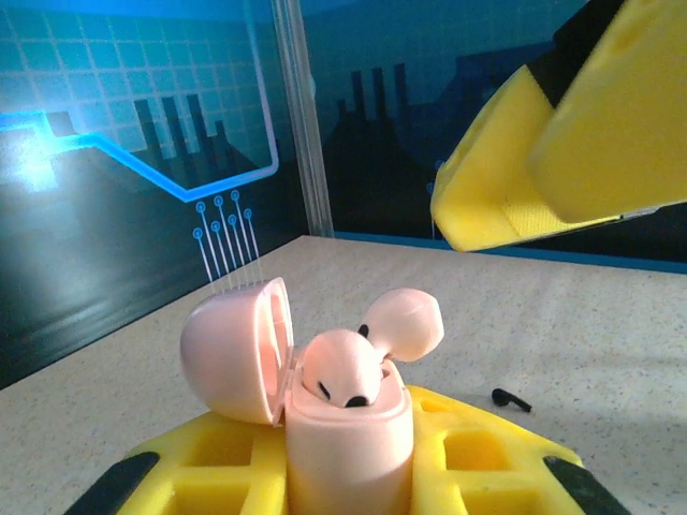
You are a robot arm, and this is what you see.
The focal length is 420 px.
Between the tiny black earbud at [512, 399] and the pink charging case at [348, 451], the greater distance from the camera belongs to the tiny black earbud.
The depth of point [215, 74] is 67.3 cm.
The depth of point [450, 273] minus the depth of point [443, 210] comes out to 49.1 cm.
The camera sees point [130, 288] at a depth of 59.5 cm.
Between point [529, 312] and point [521, 195], the one closer to the camera is point [521, 195].
The 3D distance between the pink charging case at [348, 451] and the tiny black earbud at [512, 399] comes to 33.2 cm.
In this image, the depth of point [33, 140] is roughly 48.5 cm.
